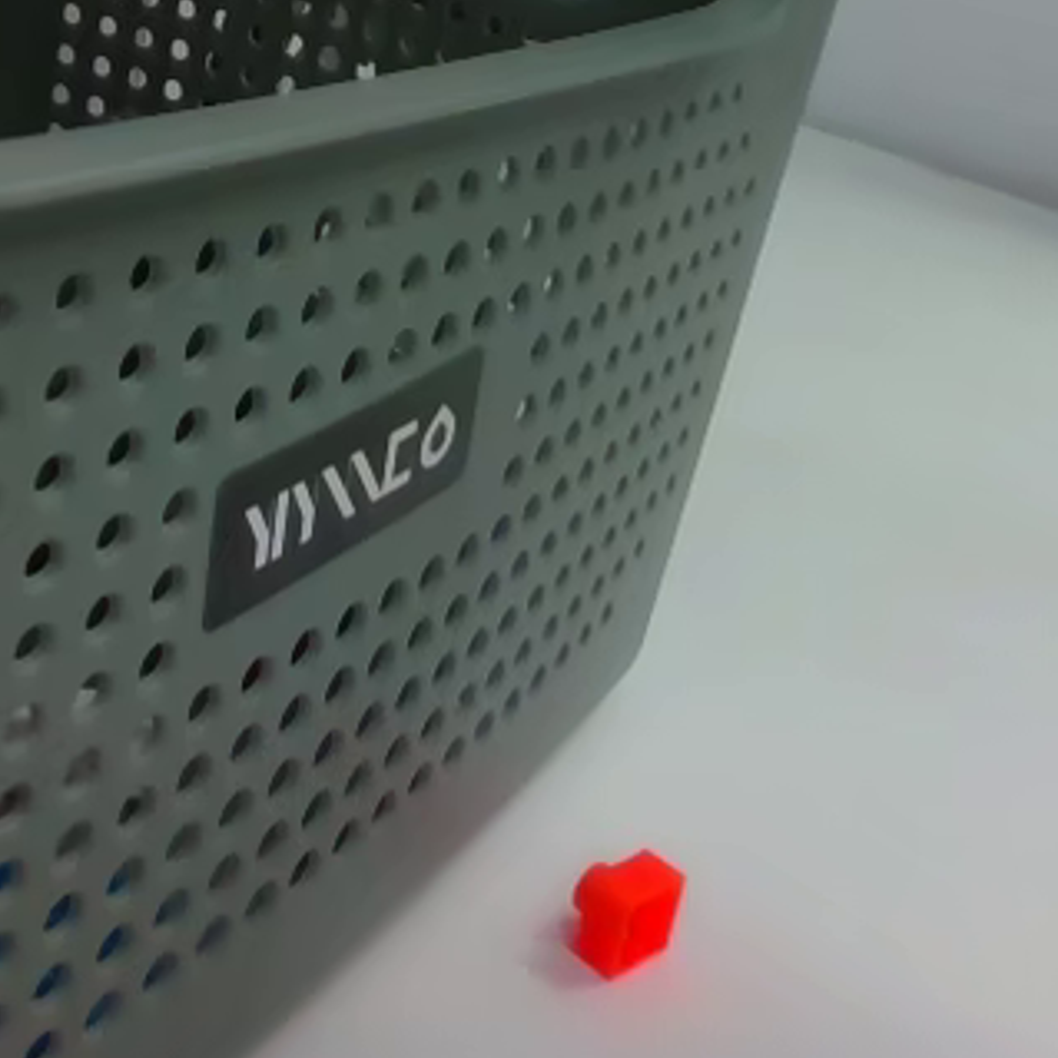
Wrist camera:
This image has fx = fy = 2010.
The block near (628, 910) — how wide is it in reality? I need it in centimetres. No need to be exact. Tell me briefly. About 2cm, judging by the image.
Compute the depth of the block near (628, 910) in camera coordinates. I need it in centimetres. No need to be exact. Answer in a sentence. It's roughly 34cm from the lens.
